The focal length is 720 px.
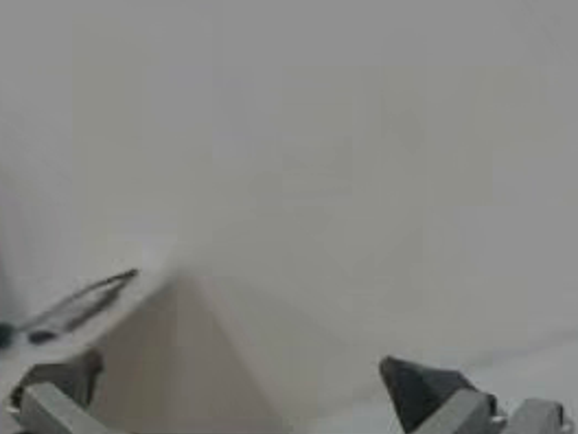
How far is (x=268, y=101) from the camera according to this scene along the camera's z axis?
2.356 feet

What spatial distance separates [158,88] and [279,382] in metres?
0.332

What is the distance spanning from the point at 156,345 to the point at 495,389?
1.154 feet

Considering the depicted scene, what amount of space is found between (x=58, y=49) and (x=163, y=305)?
0.300 metres

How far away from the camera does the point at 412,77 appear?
688 millimetres

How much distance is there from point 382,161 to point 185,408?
1.136 feet

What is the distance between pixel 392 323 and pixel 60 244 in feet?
1.219

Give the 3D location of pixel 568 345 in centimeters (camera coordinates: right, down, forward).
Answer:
(25.1, 11.5, 68.4)

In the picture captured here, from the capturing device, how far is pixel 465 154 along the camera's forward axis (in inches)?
27.20

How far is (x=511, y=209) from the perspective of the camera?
691 mm

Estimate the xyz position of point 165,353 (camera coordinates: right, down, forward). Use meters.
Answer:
(-0.138, 0.150, 0.789)

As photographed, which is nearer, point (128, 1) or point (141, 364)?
point (128, 1)

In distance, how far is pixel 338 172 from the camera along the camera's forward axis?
717mm

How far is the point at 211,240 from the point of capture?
75.5 centimetres

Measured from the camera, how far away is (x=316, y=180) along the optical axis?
2.371 ft

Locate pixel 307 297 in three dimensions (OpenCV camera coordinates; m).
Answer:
(0.017, 0.081, 0.745)

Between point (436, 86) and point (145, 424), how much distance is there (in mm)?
480

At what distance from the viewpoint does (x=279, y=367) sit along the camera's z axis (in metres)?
0.765

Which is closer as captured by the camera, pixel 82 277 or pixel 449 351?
pixel 449 351

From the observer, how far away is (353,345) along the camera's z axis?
0.745 meters
